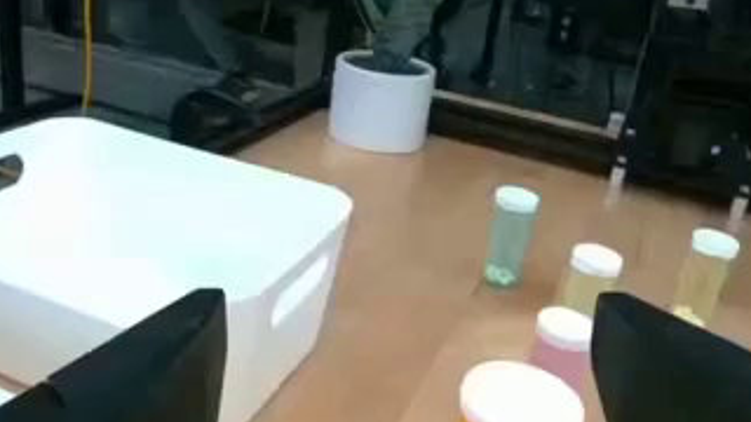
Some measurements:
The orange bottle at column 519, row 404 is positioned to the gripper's right.
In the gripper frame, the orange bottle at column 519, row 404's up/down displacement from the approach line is 4 inches down.
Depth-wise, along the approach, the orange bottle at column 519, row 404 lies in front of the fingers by 5 inches.
